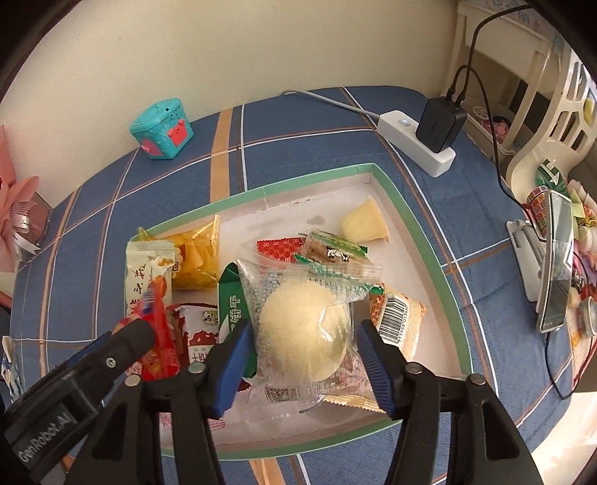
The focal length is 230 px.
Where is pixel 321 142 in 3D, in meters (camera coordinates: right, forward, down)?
(0.025, 0.279, -0.162)

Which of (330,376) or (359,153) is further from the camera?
(359,153)

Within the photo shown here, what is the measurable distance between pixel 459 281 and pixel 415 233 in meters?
0.071

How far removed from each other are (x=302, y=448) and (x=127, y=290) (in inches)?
7.76

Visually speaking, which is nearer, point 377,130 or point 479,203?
point 479,203

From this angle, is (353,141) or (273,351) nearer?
(273,351)

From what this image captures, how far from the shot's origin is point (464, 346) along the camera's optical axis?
14.6 centimetres

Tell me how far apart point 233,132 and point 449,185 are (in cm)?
32.2

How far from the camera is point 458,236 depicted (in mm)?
214

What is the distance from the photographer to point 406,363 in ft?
0.256

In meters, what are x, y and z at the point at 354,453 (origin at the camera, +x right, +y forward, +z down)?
(0.044, 0.141, 0.162)

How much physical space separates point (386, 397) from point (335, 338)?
0.153ft

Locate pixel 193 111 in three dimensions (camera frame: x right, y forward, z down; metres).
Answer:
(-0.211, 0.335, -0.291)

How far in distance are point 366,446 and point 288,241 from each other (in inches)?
8.00

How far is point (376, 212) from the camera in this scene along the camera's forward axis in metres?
0.180

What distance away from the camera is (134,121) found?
0.245 meters

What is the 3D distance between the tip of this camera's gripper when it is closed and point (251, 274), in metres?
0.043

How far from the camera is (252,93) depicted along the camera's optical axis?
0.342 meters

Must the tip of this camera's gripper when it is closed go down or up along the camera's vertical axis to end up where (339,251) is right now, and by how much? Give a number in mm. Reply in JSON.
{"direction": "up", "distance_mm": 44}

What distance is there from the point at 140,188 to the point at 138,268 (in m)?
0.200

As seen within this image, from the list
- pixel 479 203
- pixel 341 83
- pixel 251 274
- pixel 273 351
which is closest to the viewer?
pixel 273 351

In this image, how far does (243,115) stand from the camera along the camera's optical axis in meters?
0.331

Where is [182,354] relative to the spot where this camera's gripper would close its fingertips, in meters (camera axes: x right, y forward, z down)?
(-0.091, 0.017, 0.033)

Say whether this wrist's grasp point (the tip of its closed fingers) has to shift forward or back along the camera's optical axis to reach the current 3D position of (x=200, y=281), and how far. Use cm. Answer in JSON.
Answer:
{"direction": "forward", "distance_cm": 5.3}

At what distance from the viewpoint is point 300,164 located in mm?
264

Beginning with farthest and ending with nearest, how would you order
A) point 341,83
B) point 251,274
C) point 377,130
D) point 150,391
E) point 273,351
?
point 341,83, point 377,130, point 251,274, point 273,351, point 150,391

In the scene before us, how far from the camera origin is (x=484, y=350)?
0.162 meters
